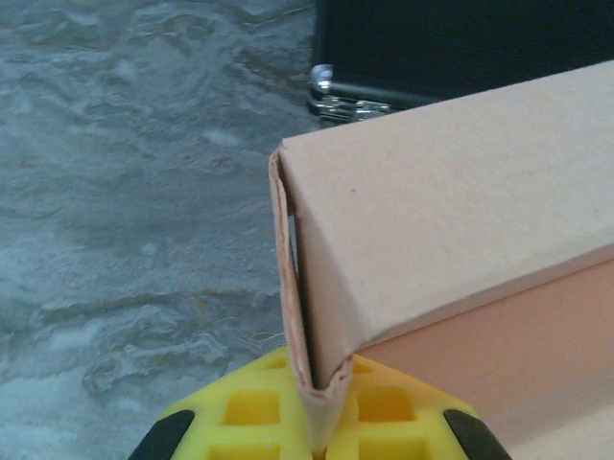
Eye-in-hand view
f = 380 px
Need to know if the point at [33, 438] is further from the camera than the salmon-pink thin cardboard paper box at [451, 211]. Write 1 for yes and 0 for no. 1
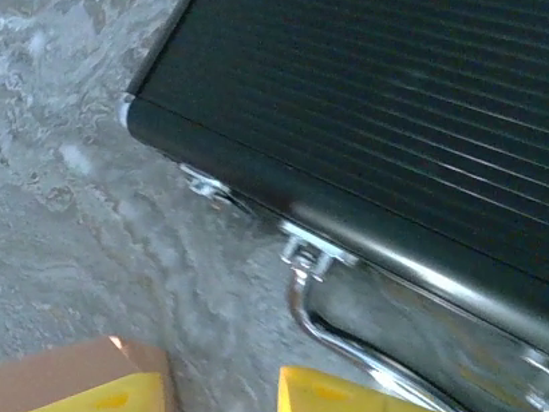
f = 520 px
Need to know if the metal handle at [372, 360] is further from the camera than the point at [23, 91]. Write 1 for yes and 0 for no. 0
